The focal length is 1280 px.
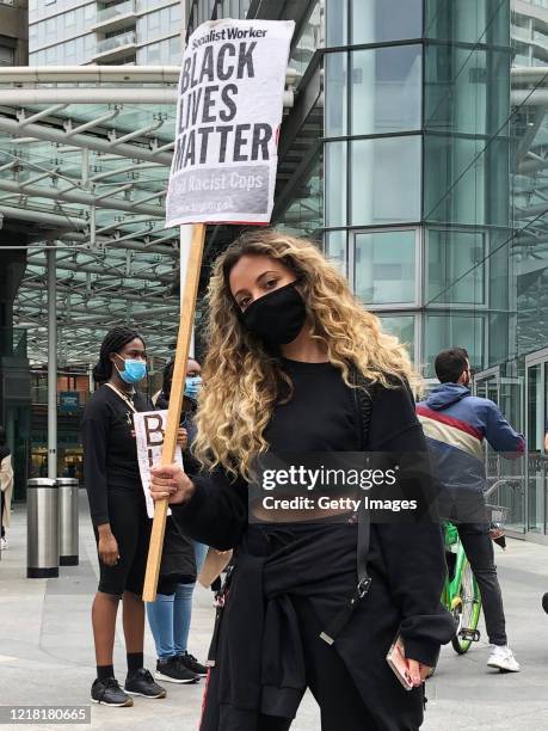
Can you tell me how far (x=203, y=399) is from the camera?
3.36 m

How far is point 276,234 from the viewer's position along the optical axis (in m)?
3.31

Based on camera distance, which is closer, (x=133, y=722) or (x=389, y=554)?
(x=389, y=554)

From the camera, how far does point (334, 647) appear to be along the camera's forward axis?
296 cm

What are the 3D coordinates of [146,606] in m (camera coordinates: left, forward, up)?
(0.68, 6.79, -1.28)

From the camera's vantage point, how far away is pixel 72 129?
1029 inches

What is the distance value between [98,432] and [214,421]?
9.83ft

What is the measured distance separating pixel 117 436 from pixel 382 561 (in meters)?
3.41

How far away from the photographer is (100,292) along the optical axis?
156 ft

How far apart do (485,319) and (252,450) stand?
1885 cm

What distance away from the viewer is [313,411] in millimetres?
3086

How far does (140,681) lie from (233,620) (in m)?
3.45

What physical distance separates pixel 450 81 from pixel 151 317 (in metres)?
33.4

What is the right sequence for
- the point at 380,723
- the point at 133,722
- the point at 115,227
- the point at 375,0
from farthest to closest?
1. the point at 115,227
2. the point at 375,0
3. the point at 133,722
4. the point at 380,723

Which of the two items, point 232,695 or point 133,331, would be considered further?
point 133,331

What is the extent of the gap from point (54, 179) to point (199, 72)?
27058 millimetres

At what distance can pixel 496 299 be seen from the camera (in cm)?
2081

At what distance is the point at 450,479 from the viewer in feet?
23.2

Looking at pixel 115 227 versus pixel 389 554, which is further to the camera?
pixel 115 227

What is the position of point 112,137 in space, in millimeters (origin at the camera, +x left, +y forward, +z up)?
(3350, 26562, 4728)

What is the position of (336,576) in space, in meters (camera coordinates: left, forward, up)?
(-0.14, 2.97, -0.49)

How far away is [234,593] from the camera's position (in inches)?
120

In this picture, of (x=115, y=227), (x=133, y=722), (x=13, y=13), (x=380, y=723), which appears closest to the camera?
(x=380, y=723)
